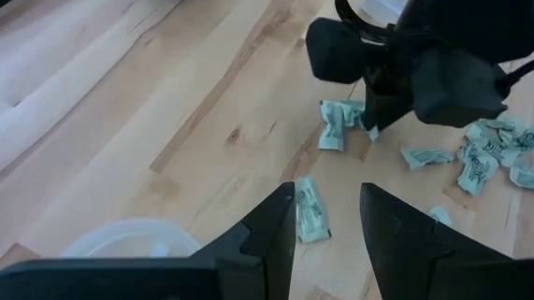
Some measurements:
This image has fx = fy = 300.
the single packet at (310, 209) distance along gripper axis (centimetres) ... 14.5
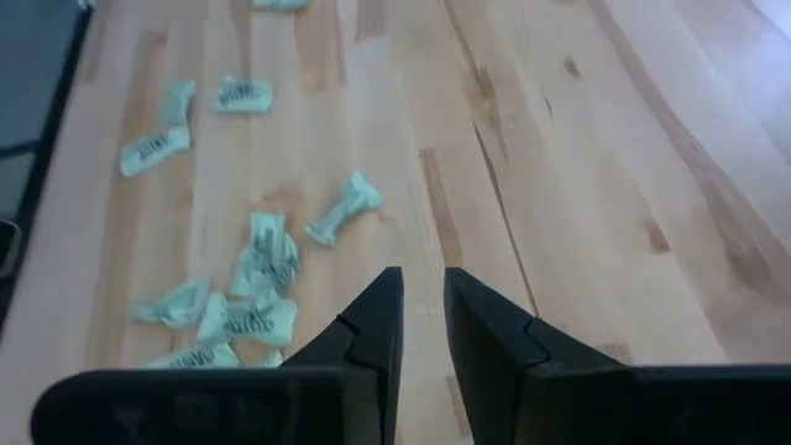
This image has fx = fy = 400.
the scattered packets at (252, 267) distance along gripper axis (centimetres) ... 14.5
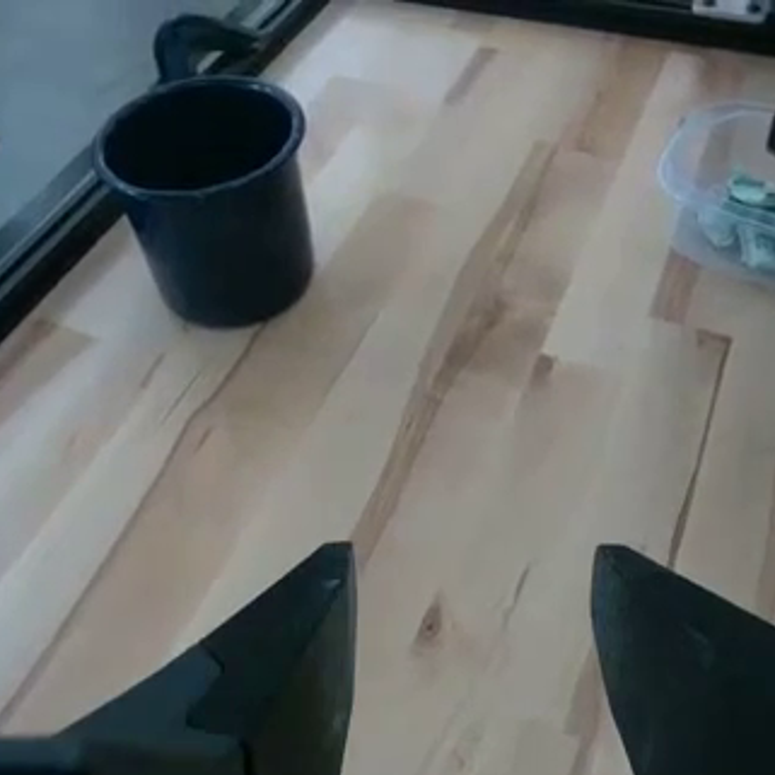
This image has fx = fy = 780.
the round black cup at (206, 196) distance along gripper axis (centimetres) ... 26.9
